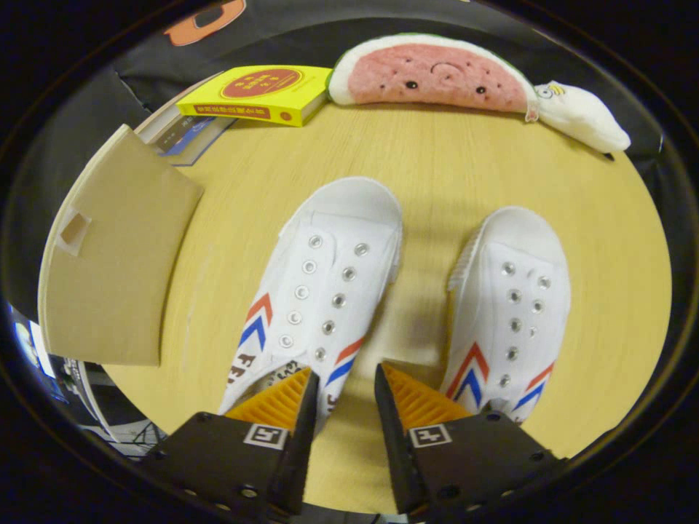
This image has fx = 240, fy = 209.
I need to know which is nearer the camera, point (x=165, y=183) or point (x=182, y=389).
Point (x=182, y=389)

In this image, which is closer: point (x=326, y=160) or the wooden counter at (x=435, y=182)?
The wooden counter at (x=435, y=182)

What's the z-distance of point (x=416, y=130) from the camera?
22 cm

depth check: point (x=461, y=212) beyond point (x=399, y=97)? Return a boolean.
False

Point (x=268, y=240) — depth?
20 cm

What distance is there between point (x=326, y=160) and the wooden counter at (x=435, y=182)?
12 cm

